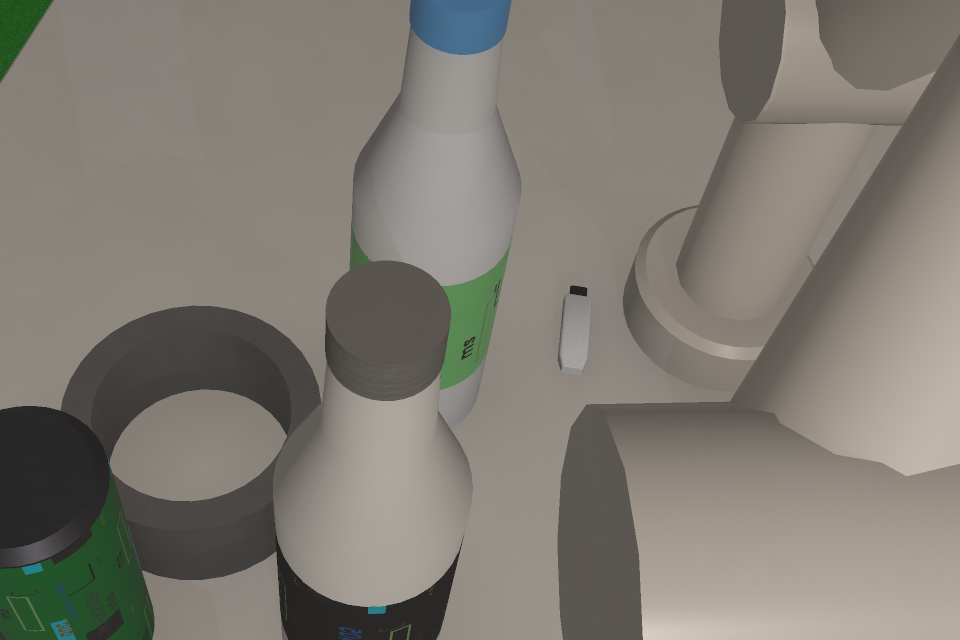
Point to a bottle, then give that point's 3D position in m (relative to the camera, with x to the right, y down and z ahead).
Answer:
(373,470), at (-0.028, 0.040, 0.331)

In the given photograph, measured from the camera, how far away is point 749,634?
193mm

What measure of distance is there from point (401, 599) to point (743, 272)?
22.4 cm

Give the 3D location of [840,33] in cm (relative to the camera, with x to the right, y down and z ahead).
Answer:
(11.4, -9.1, 39.4)

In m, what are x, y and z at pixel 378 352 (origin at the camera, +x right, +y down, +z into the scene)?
(-0.024, 0.008, 0.289)

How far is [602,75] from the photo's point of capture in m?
0.67

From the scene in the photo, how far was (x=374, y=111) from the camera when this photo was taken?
2.105 feet

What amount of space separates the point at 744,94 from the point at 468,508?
18.2 centimetres

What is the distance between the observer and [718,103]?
0.67m

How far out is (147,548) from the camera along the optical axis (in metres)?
0.47

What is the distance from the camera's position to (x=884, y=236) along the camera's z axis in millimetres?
222

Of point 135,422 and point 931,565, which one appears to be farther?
point 135,422

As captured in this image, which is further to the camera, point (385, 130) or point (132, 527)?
point (132, 527)

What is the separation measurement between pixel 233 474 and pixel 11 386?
0.10 m

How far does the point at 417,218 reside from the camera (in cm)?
41.9

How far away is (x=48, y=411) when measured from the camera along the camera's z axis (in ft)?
1.25

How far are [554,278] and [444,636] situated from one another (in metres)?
0.18

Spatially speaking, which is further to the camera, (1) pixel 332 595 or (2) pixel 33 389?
(2) pixel 33 389
